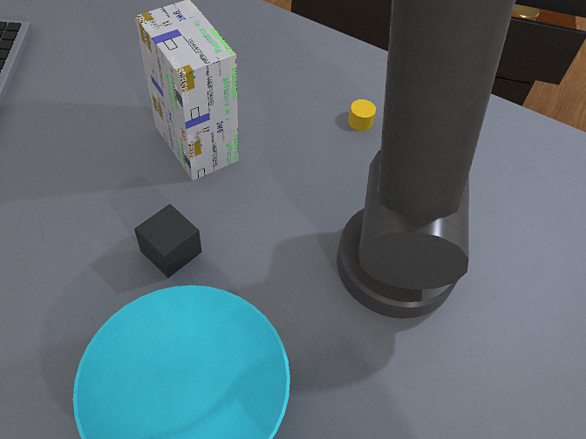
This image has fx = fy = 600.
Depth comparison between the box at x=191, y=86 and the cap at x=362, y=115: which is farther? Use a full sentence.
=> Given the box at x=191, y=86 and the cap at x=362, y=115, the farther one from the lens is the cap.
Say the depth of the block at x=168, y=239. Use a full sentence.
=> From the viewpoint of this photo, the block at x=168, y=239 is 62.1 centimeters away.
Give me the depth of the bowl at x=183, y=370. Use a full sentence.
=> In camera coordinates, the bowl at x=183, y=370 has a depth of 58.9 centimeters.
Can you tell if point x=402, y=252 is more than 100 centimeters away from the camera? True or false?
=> false
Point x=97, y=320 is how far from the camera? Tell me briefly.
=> The camera's distance to point x=97, y=320 comes out to 61.7 centimeters.
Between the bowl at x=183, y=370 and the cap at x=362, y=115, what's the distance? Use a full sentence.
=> The direct distance between the bowl at x=183, y=370 and the cap at x=362, y=115 works out to 39.0 centimeters.
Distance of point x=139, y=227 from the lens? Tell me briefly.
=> The camera sees point x=139, y=227 at a depth of 62.7 centimeters.
